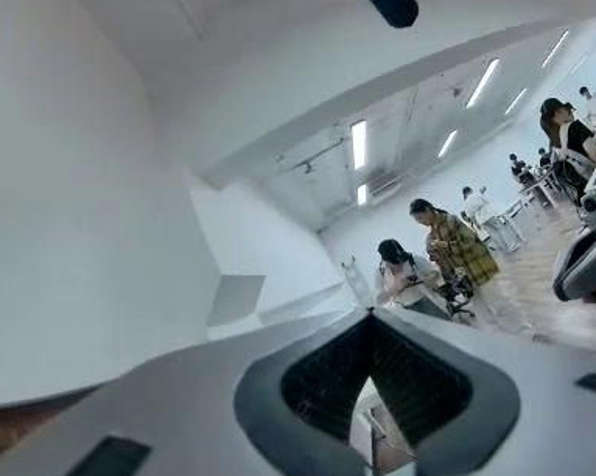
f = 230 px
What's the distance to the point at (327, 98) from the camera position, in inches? 41 inches.
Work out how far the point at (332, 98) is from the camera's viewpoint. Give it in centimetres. About 104 centimetres.
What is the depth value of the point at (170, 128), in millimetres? 1271 millimetres from the camera.
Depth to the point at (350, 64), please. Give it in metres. It's roughly 1.04 metres from the lens.
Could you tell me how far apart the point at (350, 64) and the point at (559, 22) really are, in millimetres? It comes to 2251 millimetres.
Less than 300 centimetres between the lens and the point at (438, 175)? No.
